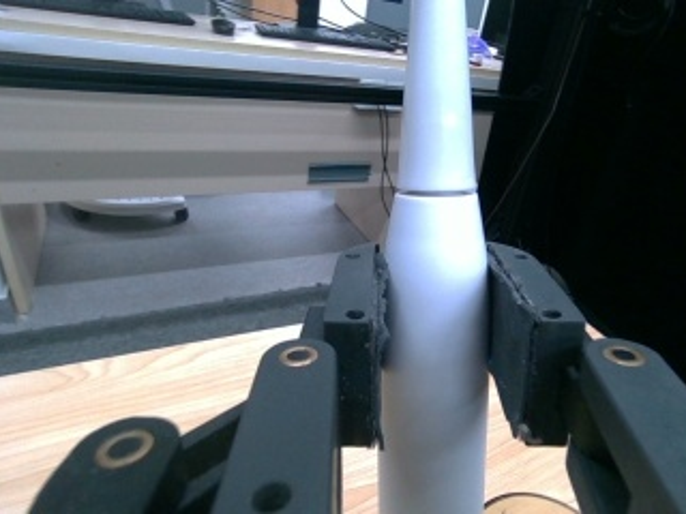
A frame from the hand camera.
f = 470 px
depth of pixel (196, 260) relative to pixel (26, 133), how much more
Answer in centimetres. 48.0cm
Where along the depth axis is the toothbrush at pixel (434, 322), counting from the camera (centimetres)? 9.1cm
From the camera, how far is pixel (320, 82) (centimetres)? 100.6cm
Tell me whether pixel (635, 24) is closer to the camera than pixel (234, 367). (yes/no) no
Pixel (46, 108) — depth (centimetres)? 109.0cm
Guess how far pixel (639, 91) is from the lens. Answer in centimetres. 109.2cm
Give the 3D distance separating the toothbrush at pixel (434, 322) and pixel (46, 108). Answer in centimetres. 125.4cm
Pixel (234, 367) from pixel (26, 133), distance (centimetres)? 99.7cm
